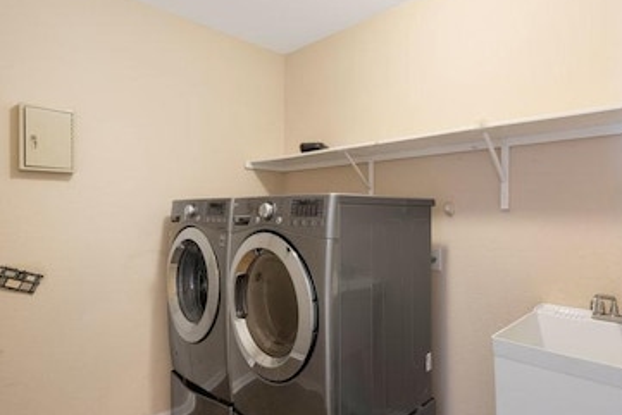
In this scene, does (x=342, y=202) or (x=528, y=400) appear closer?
(x=528, y=400)

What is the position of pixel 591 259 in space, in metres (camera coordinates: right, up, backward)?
(1.12, -0.21, -1.31)

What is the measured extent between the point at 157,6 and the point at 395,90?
142 cm

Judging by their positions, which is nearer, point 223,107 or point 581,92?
point 581,92

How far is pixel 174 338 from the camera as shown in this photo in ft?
7.57

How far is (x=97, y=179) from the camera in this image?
7.48 ft

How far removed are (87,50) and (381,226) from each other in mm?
1773

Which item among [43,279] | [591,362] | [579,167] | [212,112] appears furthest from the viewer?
[212,112]

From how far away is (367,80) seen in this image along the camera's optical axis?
2.29 metres

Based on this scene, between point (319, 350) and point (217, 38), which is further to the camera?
point (217, 38)

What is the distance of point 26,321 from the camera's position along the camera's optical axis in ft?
6.98

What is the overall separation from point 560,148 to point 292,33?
6.07 ft

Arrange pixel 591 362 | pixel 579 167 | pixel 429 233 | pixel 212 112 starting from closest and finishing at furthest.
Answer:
pixel 591 362 → pixel 579 167 → pixel 429 233 → pixel 212 112

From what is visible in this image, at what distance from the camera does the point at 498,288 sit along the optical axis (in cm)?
162

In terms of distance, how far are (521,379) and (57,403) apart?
2.14 meters

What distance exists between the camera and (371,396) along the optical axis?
1.48 m

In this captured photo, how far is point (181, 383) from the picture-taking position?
226 cm

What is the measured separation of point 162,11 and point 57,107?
2.59 ft

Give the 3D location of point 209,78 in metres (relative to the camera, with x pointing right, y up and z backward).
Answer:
(-0.57, 0.81, -2.62)

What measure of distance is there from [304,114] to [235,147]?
0.51 metres

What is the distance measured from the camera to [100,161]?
2.29 m

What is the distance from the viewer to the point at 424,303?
172 cm

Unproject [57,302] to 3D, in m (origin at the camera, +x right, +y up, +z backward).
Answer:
(-1.13, -0.45, -2.19)
